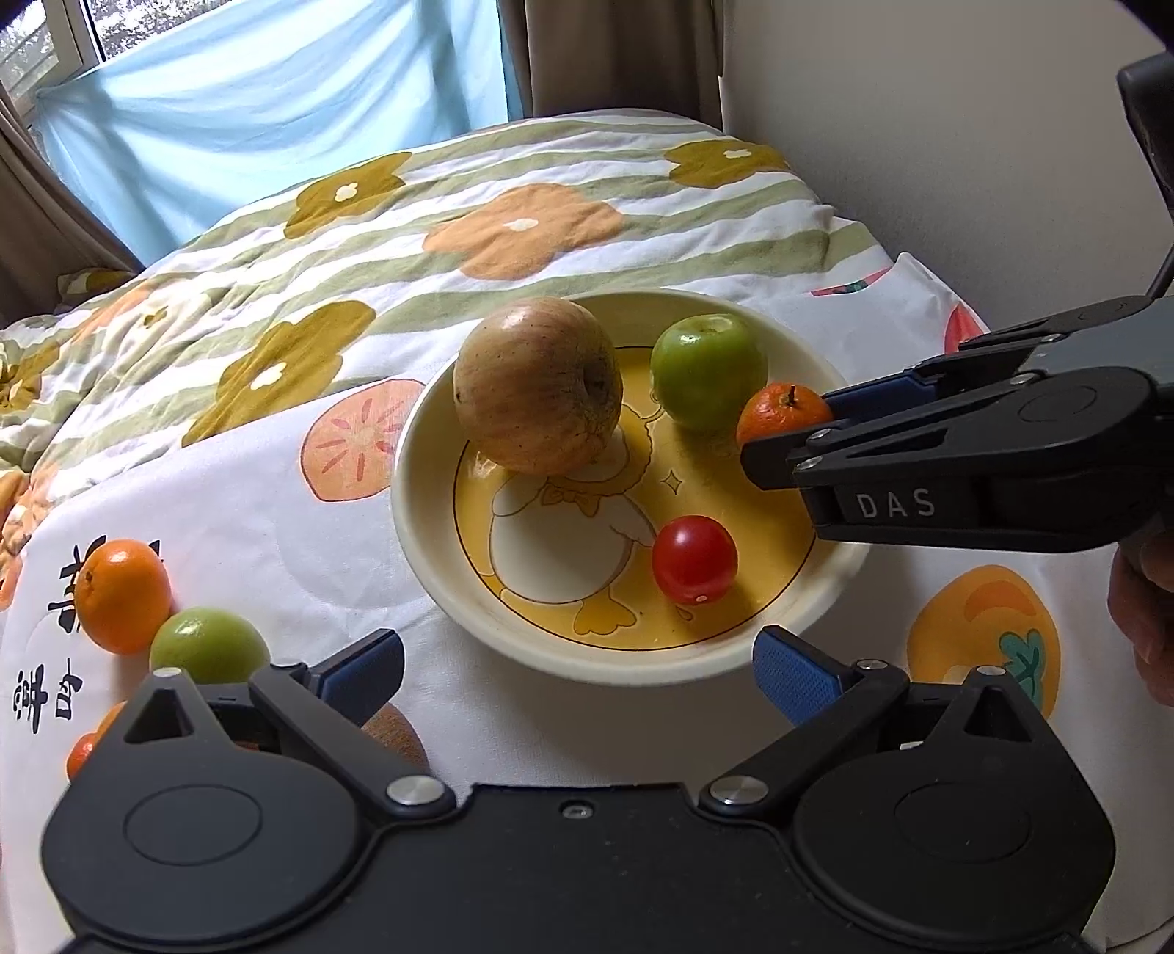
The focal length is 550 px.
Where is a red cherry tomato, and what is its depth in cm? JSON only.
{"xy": [695, 555], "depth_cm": 18.8}
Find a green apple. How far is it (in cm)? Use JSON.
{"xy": [706, 362], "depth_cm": 21.6}
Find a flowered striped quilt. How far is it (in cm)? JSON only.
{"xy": [307, 296], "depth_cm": 69.0}
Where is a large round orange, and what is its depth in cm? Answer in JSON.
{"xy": [124, 591], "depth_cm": 19.5}
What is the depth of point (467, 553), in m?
0.222
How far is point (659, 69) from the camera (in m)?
1.040
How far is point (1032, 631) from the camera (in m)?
0.179
